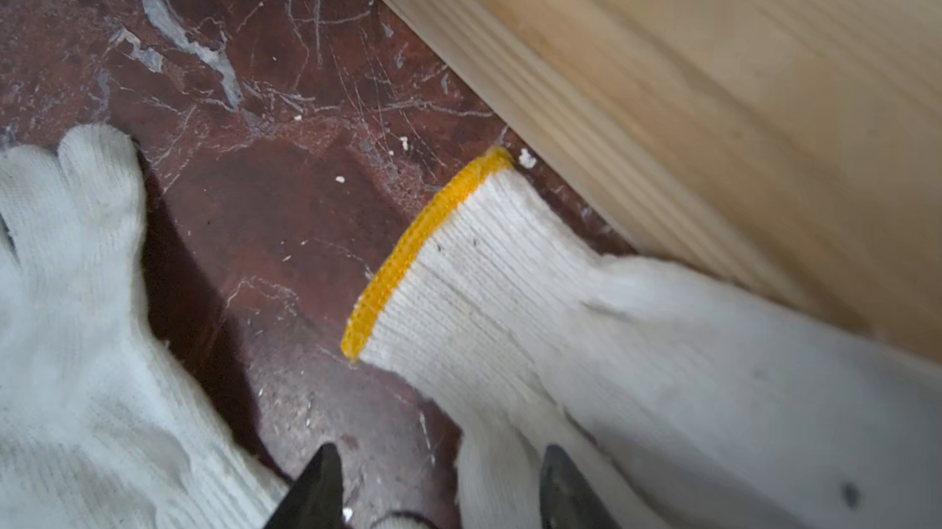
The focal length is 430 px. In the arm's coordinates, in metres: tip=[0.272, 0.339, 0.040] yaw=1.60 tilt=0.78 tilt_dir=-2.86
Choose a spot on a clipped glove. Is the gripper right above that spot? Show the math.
Clipped glove: at (109, 489)
Spot straight below the gripper: (459, 442)
Offset right in the picture ≈ -0.111 m
Offset up in the picture ≈ -0.017 m
Picture right, in the arm's axes = (cos(yaw), sin(yaw)) = (cos(1.60), sin(1.60)) = (-0.029, 1.000)
Picture up, in the arm's axes = (-sin(yaw), cos(yaw)) = (-1.000, -0.029)
Move = offset right · picture right + offset up · picture up = -0.111 · (-0.029, 1.000) + (-0.017) · (-1.000, -0.029) = (0.020, -0.111) m
Goal = tip + move = (0.272, 0.339) + (0.020, -0.111) = (0.292, 0.228) m
Length of the move = √(0.020² + (-0.111)²) = 0.113 m
Lined up (within 0.02 m)? 0.113 ≥ 0.02, so no
